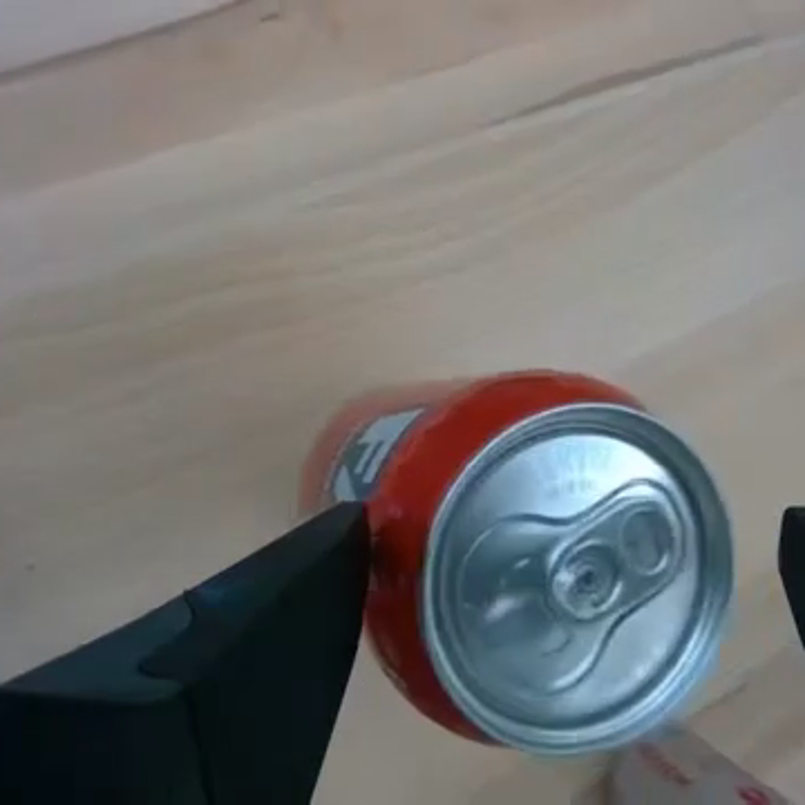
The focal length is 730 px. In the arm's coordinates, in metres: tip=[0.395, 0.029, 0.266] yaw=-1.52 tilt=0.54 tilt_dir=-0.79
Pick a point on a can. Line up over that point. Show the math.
Can: at (553, 548)
Where the gripper would land: (571, 533)
Offset right in the image ~ -0.003 m
Offset up in the image ~ -0.003 m
Image right, in the arm's axes = (cos(yaw), sin(yaw)) = (cos(-1.52), sin(-1.52)) = (0.051, -0.999)
Image up, in the arm's axes = (-sin(yaw), cos(yaw)) = (0.999, 0.051)
Move = offset right * image right + offset up * image up = -0.003 * (0.051, -0.999) + (-0.003) * (0.999, 0.051) = (-0.003, 0.003) m
New position = tip + move = (0.395, 0.029) + (-0.003, 0.003) = (0.392, 0.032) m
Length of the move = sqrt((-0.003)**2 + 0.003**2) = 0.004 m
Lined up before moving (within 0.02 m)? 0.004 < 0.02, so yes
